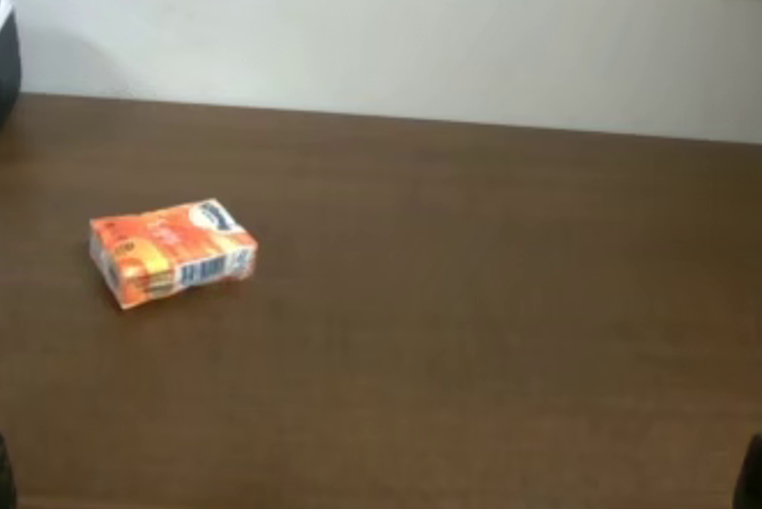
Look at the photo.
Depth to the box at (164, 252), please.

38.6 cm

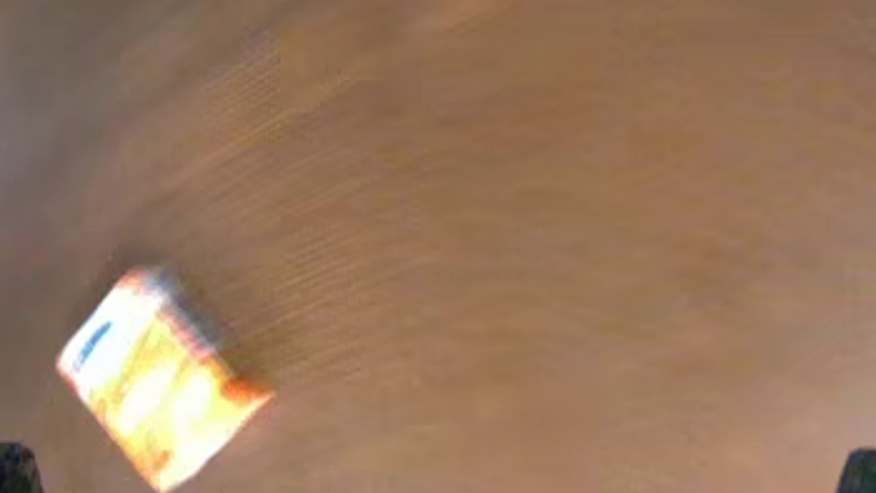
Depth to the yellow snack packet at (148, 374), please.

34.3 cm

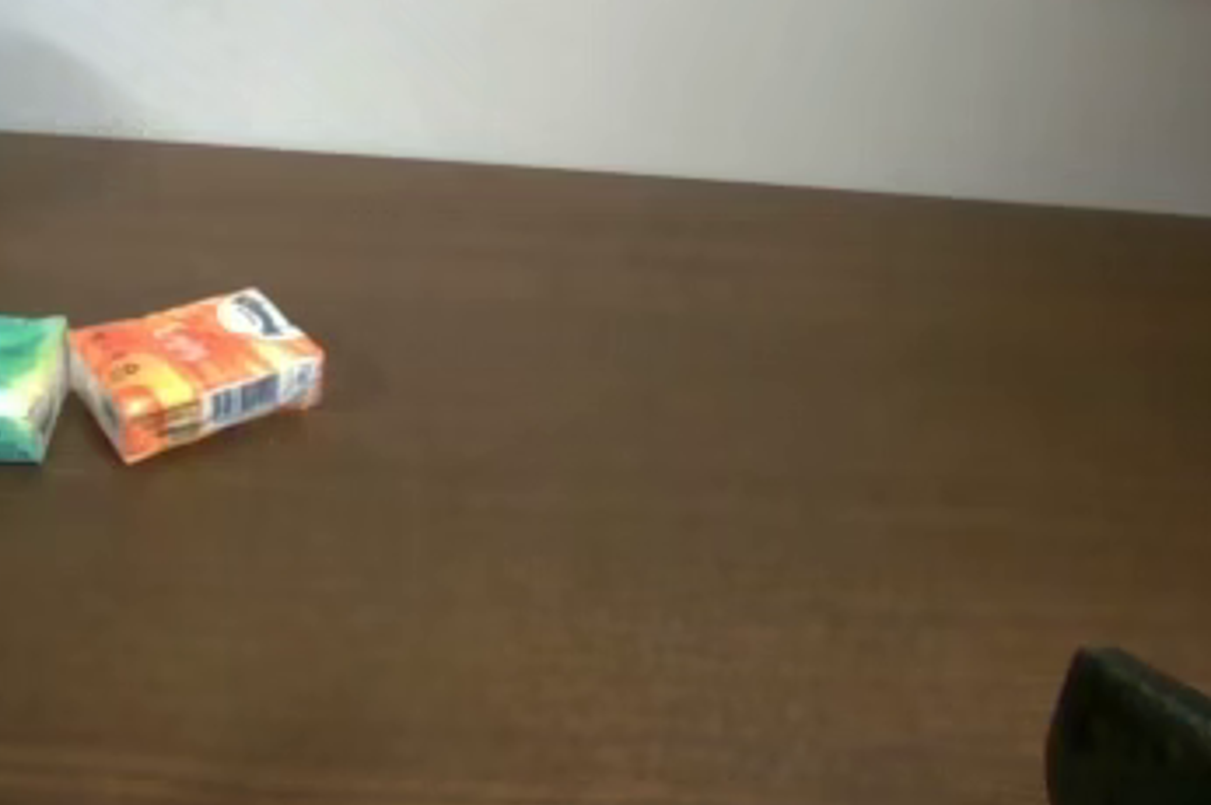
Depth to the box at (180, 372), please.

38.5 cm

